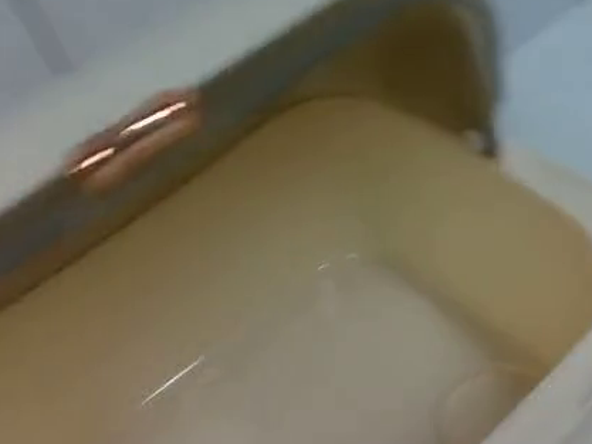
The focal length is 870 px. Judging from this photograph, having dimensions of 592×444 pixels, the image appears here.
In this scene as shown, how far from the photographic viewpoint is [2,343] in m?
0.437

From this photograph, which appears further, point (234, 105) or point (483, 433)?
point (483, 433)

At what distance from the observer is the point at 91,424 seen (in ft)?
1.646

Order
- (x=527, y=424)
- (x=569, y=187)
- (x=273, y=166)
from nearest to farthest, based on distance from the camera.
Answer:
1. (x=527, y=424)
2. (x=569, y=187)
3. (x=273, y=166)

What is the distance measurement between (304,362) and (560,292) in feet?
0.542

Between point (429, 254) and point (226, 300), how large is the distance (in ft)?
0.404

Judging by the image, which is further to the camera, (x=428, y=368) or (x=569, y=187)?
(x=428, y=368)

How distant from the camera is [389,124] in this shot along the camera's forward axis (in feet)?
1.451

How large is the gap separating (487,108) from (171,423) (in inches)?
10.05

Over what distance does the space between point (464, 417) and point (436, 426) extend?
0.016 m

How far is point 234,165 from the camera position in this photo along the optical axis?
458 mm

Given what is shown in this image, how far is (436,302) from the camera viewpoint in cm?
50.9

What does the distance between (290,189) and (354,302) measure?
0.086 metres

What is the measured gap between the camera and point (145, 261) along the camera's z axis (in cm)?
46.6

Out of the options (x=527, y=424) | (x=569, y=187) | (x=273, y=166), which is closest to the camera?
(x=527, y=424)

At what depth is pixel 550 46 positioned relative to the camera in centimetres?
66.3

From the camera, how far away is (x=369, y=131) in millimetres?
458

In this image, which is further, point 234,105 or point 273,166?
point 273,166

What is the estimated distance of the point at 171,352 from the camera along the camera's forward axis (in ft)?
1.689

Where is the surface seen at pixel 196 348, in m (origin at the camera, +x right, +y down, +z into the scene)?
(-0.059, 0.075, 0.523)

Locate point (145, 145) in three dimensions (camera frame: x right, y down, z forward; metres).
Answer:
(-0.052, -0.027, 0.309)

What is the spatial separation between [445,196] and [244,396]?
0.165 m

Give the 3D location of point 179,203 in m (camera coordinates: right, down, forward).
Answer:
(-0.059, -0.009, 0.452)
